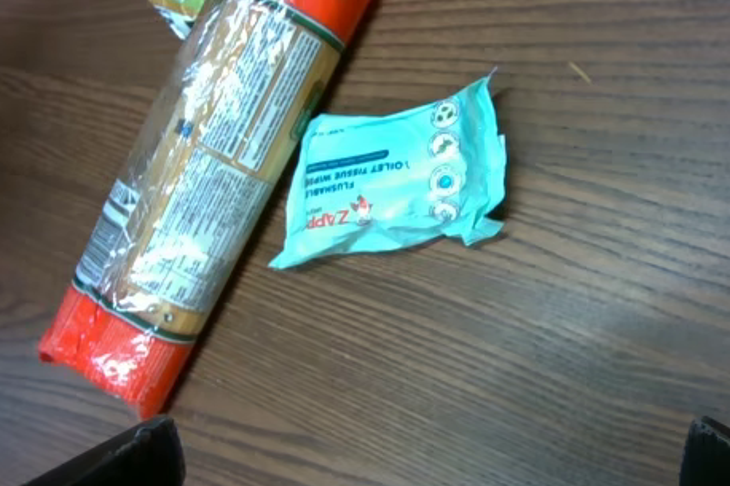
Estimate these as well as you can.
required lateral move for the toilet tissue wipes packet located at x=399, y=172:
left
fingertips to the red-ended packet located at x=265, y=43:
22.8 cm
remaining stroke from the gripper tips to the toilet tissue wipes packet located at x=399, y=172:
15.2 cm
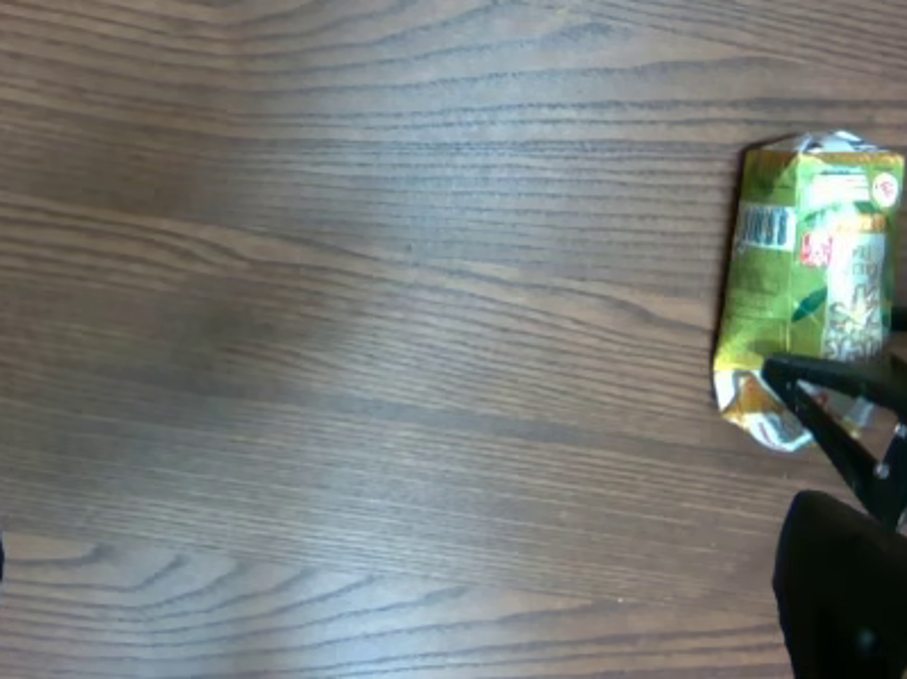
required lateral move for the barcode located at x=764, y=221:
right
remaining stroke from the gripper tips to the barcode located at x=764, y=221:
23.9 cm
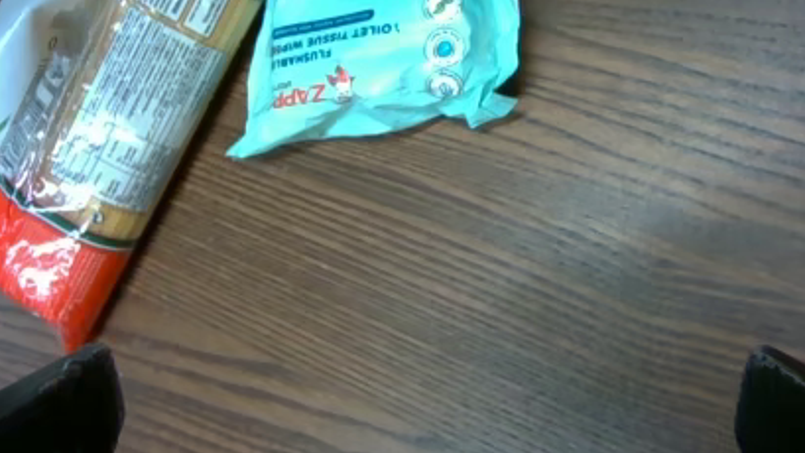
required lateral move for the toilet tissue wipes packet located at x=388, y=38:
left
remaining stroke from the gripper tips to the toilet tissue wipes packet located at x=388, y=38:
15.1 cm
